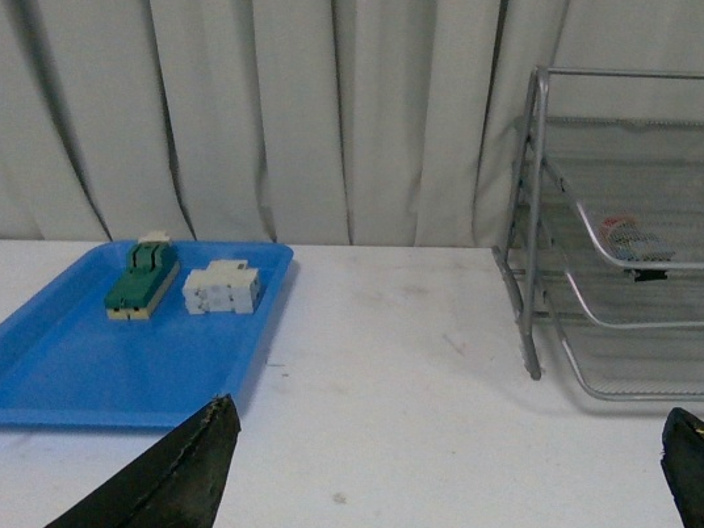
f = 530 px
Let's figure out how wide the white block @ (221,289) is.
Options: 83 millimeters | 21 millimeters | 41 millimeters | 165 millimeters
Answer:
83 millimeters
please estimate depth for the tray
Options: 940 millimeters | 522 millimeters
Answer:
522 millimeters
what is distance of the green block @ (139,286) to the camera
Options: 314 millimeters | 1091 millimeters | 585 millimeters
Answer:
585 millimeters
